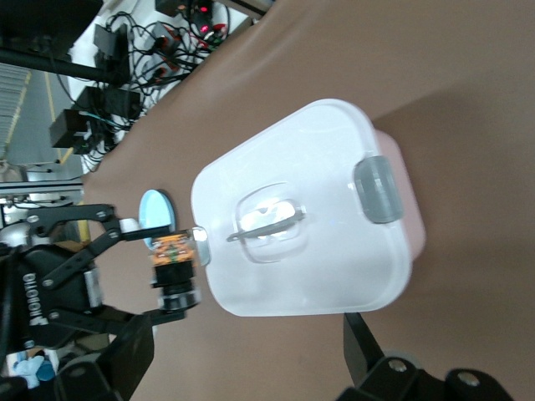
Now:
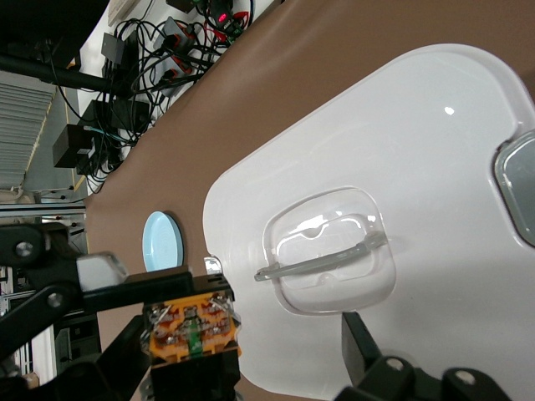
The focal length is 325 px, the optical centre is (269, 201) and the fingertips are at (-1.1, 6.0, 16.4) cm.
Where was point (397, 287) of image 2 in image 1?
[309, 244]
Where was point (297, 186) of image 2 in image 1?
[254, 180]
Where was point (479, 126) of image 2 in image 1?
[348, 151]
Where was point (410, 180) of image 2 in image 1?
[316, 180]
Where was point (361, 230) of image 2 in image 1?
[292, 210]
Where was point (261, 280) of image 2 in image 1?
[231, 241]
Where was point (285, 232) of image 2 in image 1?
[248, 210]
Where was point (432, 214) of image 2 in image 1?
[327, 200]
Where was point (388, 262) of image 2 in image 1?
[305, 229]
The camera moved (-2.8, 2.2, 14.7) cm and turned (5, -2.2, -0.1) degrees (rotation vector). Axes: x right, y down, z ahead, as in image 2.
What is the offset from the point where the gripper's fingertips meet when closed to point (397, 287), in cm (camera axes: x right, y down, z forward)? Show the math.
In image 1: (309, 244)
Lens distortion: small
Corrected for the turn = (309, 244) rotated by (-5, 2.2, 0.1) degrees = (322, 274)
Shift in x = 322 - 397 = -75 px
Pixels from centre = 322 - 269 = 53 px
Depth = (focal length * move right - pixels from centre * move ahead) / shift = (325 * (-2.8) - 53 * 14.7) / (-75) = (-910 - 779.1) / (-75) = -1689.1 / (-75) = 22.5 cm
Right of the camera = (x - centre x) * depth / focal length = (397 - 269) * 22.5 / 325 = 8.9 cm
Down from the camera = (y - centre y) * depth / focal length = (287 - 201) * 22.5 / 325 = 6.0 cm
Offset = (right, down, depth) - fingertips = (8.9, 6.0, 22.5) - (-1.1, 6.0, 16.4) = (10.0, 0.0, 6.1) cm
Would closing now pinch that exact spot? no
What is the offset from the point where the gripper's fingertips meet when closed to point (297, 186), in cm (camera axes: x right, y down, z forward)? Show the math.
In image 1: (254, 180)
Lens distortion: small
Corrected for the turn = (254, 180) rotated by (-5, 2.2, 0.1) degrees = (267, 208)
Shift in x = 267 - 297 = -30 px
Pixels from centre = 267 - 269 = -2 px
Depth = (focal length * move right - pixels from centre * move ahead) / shift = (325 * (-2.8) - (-2) * 14.7) / (-30) = (-910 - (-29.4)) / (-30) = -880.6 / (-30) = 29.4 cm
Right of the camera = (x - centre x) * depth / focal length = (297 - 269) * 29.4 / 325 = 2.5 cm
Down from the camera = (y - centre y) * depth / focal length = (186 - 201) * 29.4 / 325 = -1.4 cm
Offset = (right, down, depth) - fingertips = (2.5, -1.4, 29.4) - (-1.1, 6.0, 16.4) = (3.6, -7.4, 13.0) cm
Would closing now pinch that exact spot? no
